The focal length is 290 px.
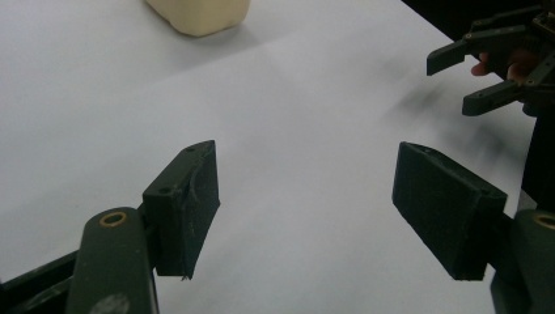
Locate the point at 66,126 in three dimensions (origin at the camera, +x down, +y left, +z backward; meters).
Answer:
(-0.019, 0.128, -0.171)

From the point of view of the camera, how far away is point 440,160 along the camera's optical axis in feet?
0.28

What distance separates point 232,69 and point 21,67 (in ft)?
0.47

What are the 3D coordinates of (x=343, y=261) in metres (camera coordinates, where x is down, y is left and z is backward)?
(0.070, -0.044, -0.190)

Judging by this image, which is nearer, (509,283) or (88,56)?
(509,283)

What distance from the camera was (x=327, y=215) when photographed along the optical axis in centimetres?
20.5

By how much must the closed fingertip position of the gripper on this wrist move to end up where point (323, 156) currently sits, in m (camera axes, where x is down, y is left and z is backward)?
(-0.003, -0.028, -0.122)

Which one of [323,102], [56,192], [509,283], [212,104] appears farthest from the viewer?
[323,102]

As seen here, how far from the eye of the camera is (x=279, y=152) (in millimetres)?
219

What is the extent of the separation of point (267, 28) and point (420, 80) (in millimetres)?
205

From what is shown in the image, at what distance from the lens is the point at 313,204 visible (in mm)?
205

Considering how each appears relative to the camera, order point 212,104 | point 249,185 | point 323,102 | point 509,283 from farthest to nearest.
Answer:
point 323,102 > point 212,104 > point 249,185 > point 509,283

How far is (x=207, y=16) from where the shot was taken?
23.2 cm

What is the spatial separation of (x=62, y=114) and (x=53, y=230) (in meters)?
0.07

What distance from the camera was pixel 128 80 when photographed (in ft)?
0.67

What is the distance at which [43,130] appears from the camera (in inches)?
6.51

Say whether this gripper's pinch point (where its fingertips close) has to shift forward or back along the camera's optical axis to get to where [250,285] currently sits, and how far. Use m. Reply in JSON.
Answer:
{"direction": "forward", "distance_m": 0.049}

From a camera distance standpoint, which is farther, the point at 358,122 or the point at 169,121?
the point at 358,122

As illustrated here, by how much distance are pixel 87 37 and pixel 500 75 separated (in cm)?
40.0

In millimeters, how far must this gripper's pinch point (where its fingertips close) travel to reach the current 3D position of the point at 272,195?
90

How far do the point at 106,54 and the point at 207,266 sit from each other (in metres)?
0.17

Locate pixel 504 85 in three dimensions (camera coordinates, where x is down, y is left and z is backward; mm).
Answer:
(-61, -194, -240)

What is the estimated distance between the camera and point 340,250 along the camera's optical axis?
19.3cm

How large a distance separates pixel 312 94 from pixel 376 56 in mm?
140

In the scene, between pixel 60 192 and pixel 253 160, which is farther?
pixel 253 160

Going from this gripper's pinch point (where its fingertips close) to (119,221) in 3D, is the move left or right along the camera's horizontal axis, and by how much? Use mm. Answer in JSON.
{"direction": "left", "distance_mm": 48}

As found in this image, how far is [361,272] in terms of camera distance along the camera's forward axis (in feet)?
0.62
